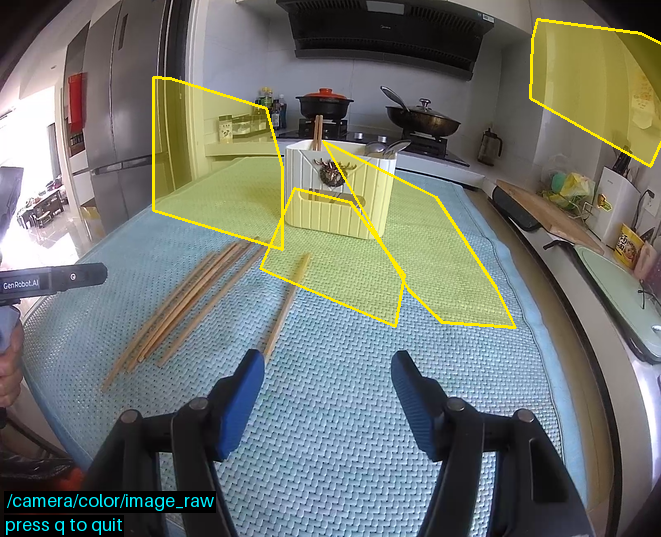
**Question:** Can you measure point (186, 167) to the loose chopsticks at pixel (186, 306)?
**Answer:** about 33.5 inches

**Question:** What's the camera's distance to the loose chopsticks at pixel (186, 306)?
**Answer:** about 9.7 inches

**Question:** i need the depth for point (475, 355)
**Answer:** about 8.6 inches

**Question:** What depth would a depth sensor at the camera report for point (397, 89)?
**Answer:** about 38.3 inches

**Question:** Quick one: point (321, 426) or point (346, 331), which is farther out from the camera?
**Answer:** point (346, 331)

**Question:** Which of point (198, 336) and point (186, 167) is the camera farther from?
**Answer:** point (186, 167)

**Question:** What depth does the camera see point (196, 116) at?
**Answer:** about 27.5 inches

